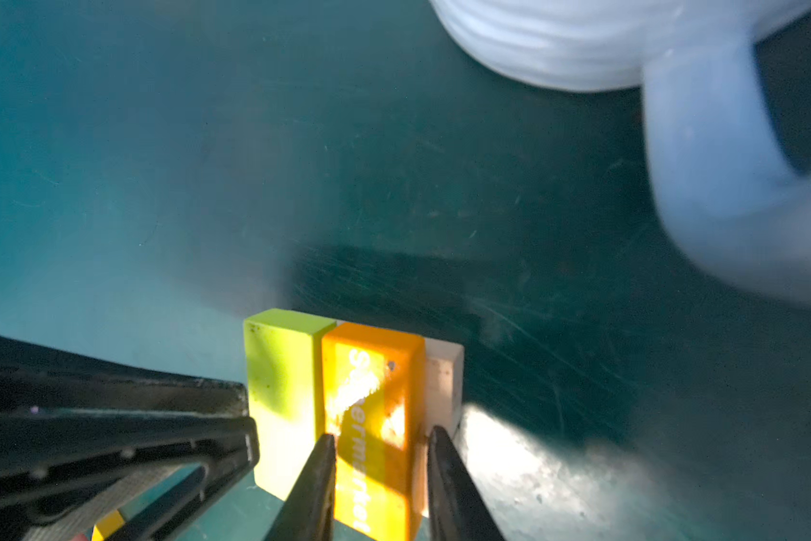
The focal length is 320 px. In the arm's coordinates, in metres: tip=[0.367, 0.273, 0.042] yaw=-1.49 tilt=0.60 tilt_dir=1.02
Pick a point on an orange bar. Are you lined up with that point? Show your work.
Orange bar: at (374, 360)
Where the gripper would land if it went straight down: (368, 448)
Error right in the image ≈ 0.003 m
Error up in the image ≈ 0.027 m
Image right, in the arm's axes = (cos(yaw), sin(yaw)) = (cos(-1.49), sin(-1.49)) = (0.081, -0.997)
Image up, in the arm's axes = (-sin(yaw), cos(yaw)) = (0.997, 0.081)
Move = error right × image right + error up × image up = 0.003 × (0.081, -0.997) + 0.027 × (0.997, 0.081) = (0.027, -0.001) m
Target = tip + move = (0.367, 0.273) + (0.027, -0.001) = (0.394, 0.272) m
Length of the move = √(0.027² + (-0.001)²) = 0.027 m
Lined up (within 0.02 m)? 0.027 ≥ 0.02, so no
